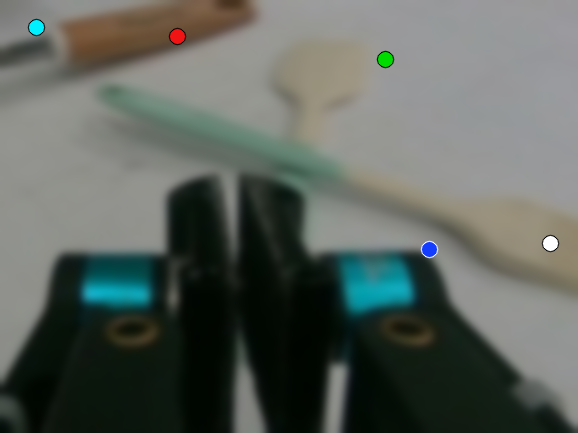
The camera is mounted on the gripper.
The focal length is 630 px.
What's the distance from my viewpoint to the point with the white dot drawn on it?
approximately 21.6 cm
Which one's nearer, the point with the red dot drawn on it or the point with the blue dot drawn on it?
the point with the blue dot drawn on it
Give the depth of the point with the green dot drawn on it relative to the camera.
approximately 32.7 cm
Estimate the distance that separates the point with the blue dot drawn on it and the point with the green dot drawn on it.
approximately 14.0 cm
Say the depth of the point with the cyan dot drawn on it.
approximately 33.9 cm
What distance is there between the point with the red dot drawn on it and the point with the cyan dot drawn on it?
approximately 8.9 cm
